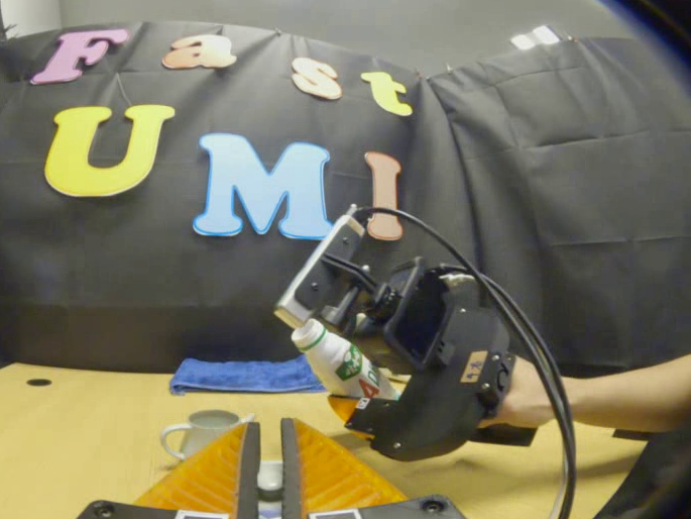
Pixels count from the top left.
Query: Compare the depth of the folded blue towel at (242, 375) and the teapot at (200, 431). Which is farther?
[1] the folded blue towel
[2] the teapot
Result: 1
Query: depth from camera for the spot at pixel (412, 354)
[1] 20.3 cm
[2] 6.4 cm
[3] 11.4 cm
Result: 1
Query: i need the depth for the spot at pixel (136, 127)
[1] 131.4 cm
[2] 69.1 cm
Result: 2
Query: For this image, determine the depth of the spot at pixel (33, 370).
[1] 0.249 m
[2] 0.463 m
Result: 2
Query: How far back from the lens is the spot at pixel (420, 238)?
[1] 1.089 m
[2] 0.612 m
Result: 1
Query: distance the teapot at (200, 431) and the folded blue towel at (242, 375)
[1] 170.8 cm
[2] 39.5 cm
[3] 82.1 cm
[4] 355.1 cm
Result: 2
